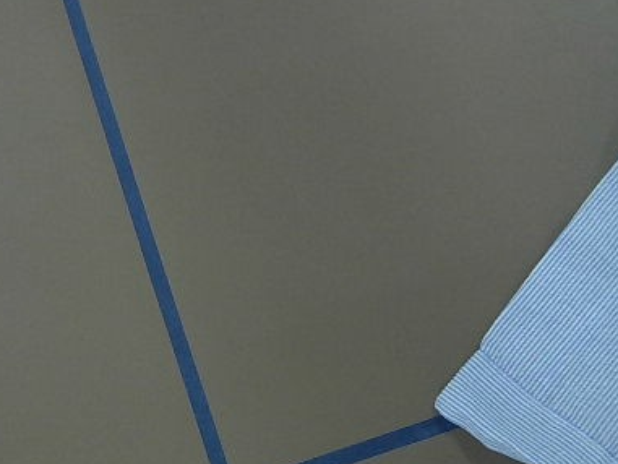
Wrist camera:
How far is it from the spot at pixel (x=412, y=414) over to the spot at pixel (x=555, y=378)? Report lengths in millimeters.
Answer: 82mm
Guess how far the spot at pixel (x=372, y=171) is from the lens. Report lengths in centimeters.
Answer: 46.3cm
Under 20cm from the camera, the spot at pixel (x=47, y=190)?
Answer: No
